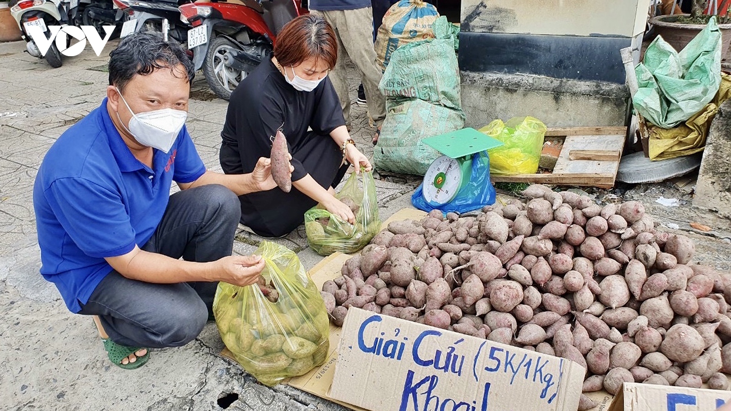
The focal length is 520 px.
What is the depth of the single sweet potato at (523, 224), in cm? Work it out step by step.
Edges: (524, 210), (524, 236)
True size ≈ 11.1 cm
Apparent size = 236 − 210 = 26 px
Depth = focal length × true size / apparent size = 520 × 11.1 / 26 = 222.0 cm
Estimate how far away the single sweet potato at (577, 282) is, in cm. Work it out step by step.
Edges: (563, 283), (591, 278)
True size ≈ 11.5 cm
Apparent size = √((591 − 563)² + (283 − 278)²) = 28 px
Depth = focal length × true size / apparent size = 520 × 11.5 / 28 = 213.6 cm
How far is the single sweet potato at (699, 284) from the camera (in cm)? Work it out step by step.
Edges: (690, 278), (710, 292)
True size ≈ 9.7 cm
Apparent size = √((710 − 690)² + (292 − 278)²) = 24 px
Depth = focal length × true size / apparent size = 520 × 9.7 / 24 = 210.2 cm
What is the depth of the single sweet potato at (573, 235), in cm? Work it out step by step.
Edges: (575, 224), (575, 246)
True size ≈ 9.2 cm
Apparent size = 246 − 224 = 22 px
Depth = focal length × true size / apparent size = 520 × 9.2 / 22 = 217.5 cm
